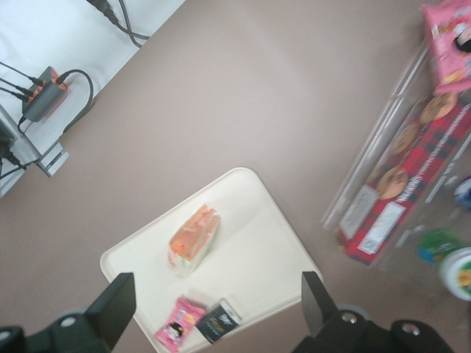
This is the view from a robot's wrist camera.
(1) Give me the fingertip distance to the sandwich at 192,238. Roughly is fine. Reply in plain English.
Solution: That's about 309 mm.
